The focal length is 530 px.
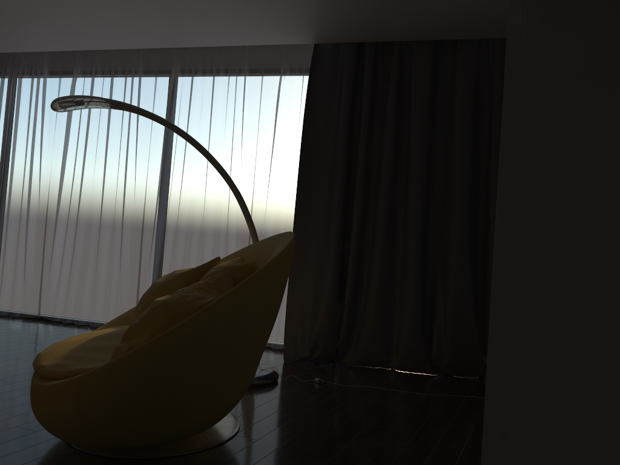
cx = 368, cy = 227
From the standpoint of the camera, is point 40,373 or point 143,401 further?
point 40,373

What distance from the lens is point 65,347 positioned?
7.86ft

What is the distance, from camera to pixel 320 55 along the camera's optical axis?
4316mm

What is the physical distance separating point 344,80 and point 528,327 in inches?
148

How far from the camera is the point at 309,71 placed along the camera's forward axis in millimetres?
4656

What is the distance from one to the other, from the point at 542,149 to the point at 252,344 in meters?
1.82

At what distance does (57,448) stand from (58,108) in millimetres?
2038

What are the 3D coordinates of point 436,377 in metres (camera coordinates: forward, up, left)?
(4.04, -1.14, -0.51)

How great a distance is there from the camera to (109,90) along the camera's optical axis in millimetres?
5203

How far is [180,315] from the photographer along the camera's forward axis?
6.83 feet

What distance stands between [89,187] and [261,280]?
3.82m

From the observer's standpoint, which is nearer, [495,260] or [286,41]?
[495,260]

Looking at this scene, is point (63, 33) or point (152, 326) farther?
point (63, 33)

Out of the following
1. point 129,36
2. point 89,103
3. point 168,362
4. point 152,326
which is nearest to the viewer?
point 168,362

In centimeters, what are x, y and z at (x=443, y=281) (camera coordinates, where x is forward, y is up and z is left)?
(404, -41, -57)

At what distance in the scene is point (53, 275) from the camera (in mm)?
5189

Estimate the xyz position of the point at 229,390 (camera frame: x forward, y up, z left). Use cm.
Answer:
(221, -68, 58)

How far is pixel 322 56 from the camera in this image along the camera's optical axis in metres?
4.31

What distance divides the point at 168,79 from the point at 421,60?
2.50 meters

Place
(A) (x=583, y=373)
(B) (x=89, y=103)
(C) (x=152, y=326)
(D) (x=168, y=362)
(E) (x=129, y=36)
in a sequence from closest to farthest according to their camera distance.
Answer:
(A) (x=583, y=373) → (D) (x=168, y=362) → (C) (x=152, y=326) → (B) (x=89, y=103) → (E) (x=129, y=36)

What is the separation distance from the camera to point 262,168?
4.74 m

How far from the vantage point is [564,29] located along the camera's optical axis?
2.18 ft

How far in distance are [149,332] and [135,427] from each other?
0.35m
